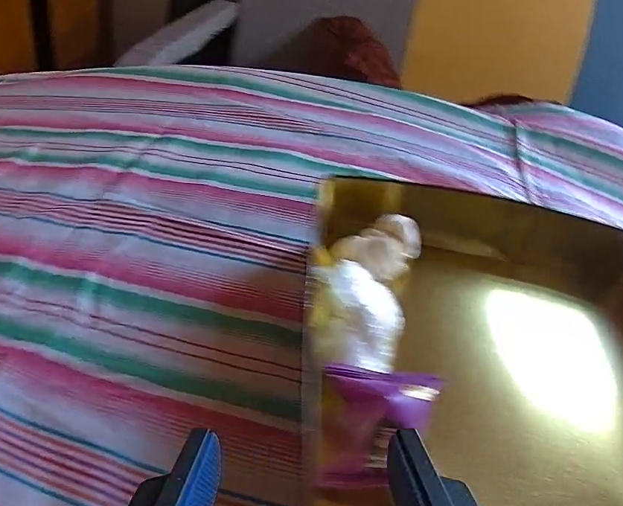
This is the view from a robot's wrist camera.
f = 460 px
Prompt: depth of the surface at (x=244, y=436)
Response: ~8.1in

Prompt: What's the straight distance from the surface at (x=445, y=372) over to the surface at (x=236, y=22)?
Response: ~37.0in

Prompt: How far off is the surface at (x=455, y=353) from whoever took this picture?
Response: ~10.1in

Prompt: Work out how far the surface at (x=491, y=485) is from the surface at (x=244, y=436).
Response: ~5.1in

